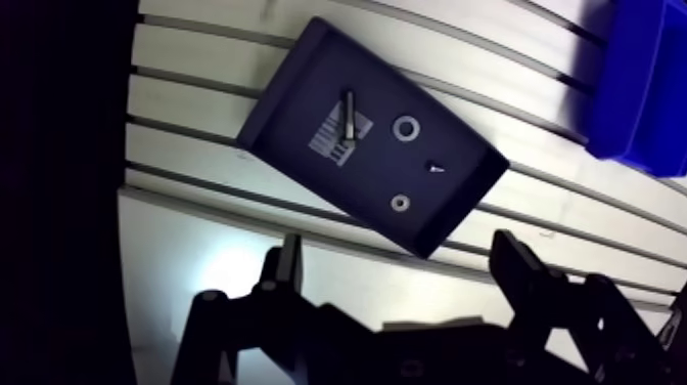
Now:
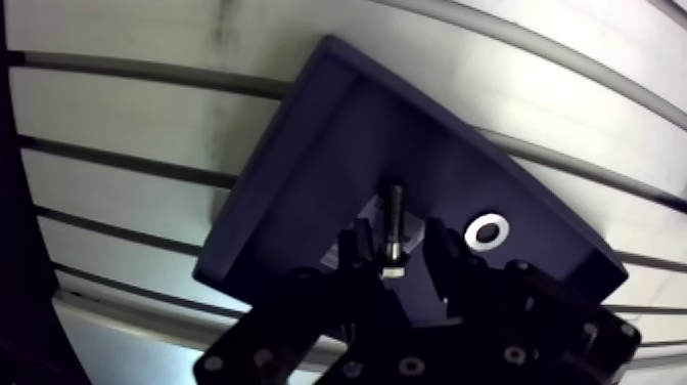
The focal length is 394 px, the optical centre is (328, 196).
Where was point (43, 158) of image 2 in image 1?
[144, 80]
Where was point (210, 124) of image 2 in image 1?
[254, 60]
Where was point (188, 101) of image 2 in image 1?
[244, 48]
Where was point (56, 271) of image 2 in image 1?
[126, 169]
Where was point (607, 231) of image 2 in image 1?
[496, 140]
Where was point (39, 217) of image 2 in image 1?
[127, 124]
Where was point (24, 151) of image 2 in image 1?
[131, 75]
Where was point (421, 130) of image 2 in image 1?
[363, 64]
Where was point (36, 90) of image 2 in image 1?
[150, 37]
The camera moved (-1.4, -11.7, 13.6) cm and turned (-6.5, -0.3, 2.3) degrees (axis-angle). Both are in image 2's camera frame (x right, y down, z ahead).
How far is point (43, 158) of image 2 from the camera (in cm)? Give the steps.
Same point in image 1: (144, 80)
Lens distortion: too large to triangulate
Depth ≈ 18.0 cm
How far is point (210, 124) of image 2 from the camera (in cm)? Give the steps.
Same point in image 1: (254, 60)
Lens distortion: too large to triangulate
Depth ≈ 16.9 cm
